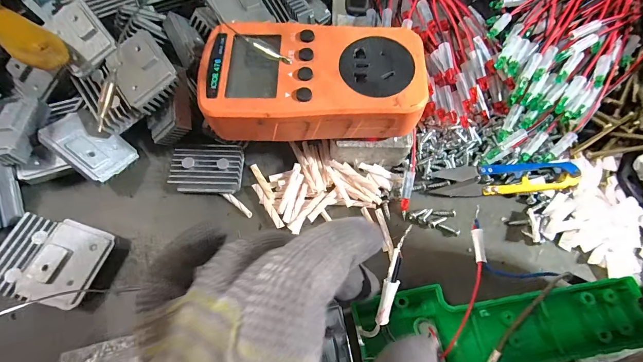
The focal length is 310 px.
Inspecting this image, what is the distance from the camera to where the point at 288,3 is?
0.221 metres

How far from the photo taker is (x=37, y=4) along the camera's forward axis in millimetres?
217

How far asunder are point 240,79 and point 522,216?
20.8 cm

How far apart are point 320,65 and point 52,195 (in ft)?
0.669

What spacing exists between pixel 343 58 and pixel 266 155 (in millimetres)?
89

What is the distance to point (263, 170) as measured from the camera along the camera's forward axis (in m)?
0.228

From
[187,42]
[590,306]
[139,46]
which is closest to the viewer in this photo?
[590,306]

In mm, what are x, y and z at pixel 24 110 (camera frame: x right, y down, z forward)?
(-187, -45, 197)

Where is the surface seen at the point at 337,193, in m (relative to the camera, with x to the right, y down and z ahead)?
(0.011, 0.009, 0.215)

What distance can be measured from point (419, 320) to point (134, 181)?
0.682 ft

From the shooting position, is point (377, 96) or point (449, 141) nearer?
point (377, 96)

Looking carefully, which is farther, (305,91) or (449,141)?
(449,141)

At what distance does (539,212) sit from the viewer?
21.7cm

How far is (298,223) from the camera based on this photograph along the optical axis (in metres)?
0.210

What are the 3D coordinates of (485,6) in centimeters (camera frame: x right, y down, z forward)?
(12.2, -13.0, 23.2)

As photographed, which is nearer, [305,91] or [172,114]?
[305,91]

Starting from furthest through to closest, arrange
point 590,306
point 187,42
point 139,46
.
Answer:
point 187,42
point 139,46
point 590,306

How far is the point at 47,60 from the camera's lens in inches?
6.73

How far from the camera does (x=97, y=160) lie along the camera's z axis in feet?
0.648

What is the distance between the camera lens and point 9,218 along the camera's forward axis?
0.200m

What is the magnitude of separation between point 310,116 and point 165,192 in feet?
0.401

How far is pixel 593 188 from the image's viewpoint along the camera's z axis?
0.216 meters

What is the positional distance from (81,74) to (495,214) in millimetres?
288
